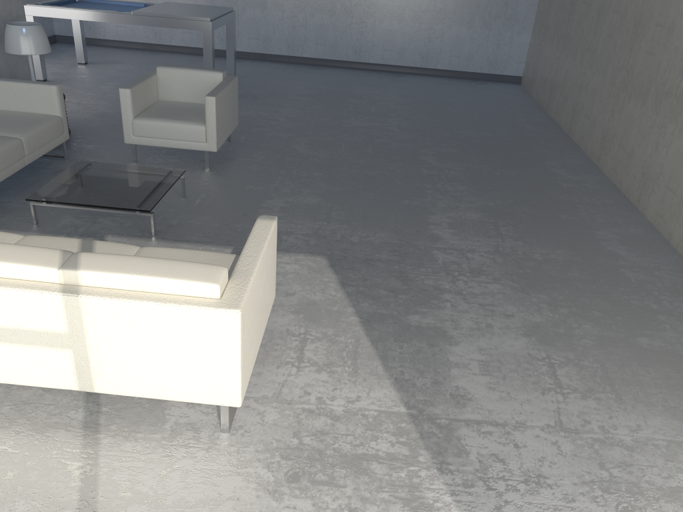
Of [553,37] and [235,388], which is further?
[553,37]

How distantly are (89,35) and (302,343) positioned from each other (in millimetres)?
8000

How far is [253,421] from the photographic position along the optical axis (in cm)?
238

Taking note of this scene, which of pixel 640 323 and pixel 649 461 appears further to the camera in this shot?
pixel 640 323

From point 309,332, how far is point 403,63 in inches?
268

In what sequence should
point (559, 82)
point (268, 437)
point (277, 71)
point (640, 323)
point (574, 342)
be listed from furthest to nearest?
point (277, 71) > point (559, 82) > point (640, 323) > point (574, 342) > point (268, 437)

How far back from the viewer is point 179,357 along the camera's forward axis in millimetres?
2128

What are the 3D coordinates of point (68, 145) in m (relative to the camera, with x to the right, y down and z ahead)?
(-2.33, -0.94, 5.05)

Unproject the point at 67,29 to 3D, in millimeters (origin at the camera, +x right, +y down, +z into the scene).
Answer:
(-4127, -3415, 8894)

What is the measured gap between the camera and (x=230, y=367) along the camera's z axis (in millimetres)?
2135

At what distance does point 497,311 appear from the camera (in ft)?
10.6

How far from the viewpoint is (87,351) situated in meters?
2.14

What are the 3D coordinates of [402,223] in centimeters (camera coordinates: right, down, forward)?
(43, -23, 417)

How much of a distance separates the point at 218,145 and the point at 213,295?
2.91m

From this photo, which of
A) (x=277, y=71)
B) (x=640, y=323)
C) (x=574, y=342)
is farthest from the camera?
(x=277, y=71)

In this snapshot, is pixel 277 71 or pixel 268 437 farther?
pixel 277 71

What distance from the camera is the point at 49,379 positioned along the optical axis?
7.27ft

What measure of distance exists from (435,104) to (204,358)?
19.4 ft

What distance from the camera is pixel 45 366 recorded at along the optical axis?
2.19 meters

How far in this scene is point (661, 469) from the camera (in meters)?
2.32

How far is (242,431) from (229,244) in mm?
1596

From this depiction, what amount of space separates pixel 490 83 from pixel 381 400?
7.27 metres

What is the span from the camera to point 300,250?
145 inches
